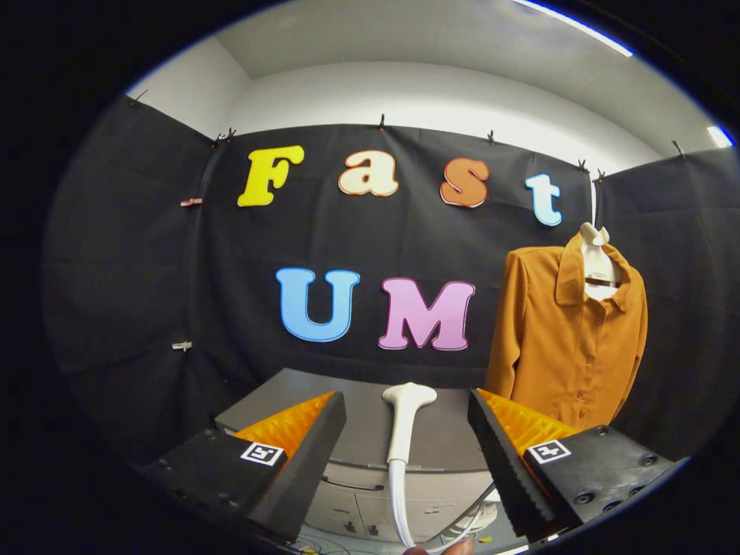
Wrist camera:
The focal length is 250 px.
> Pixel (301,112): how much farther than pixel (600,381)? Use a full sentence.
Pixel (301,112) sits deeper in the scene than pixel (600,381), by 646 mm.
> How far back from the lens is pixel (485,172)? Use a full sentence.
The distance from the camera to pixel (485,172) is 946 mm.
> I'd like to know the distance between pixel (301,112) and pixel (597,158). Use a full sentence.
From pixel (301,112) to pixel (597,158) it is 1766 mm.
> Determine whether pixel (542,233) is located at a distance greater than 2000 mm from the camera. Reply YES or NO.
NO
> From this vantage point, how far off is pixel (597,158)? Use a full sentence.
In camera coordinates, pixel (597,158) has a depth of 902 mm.
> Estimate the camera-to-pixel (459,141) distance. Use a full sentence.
Along the camera's viewing axis, pixel (459,141) is 949 mm out.
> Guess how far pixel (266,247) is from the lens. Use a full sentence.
The camera is separated from pixel (266,247) by 962 mm.
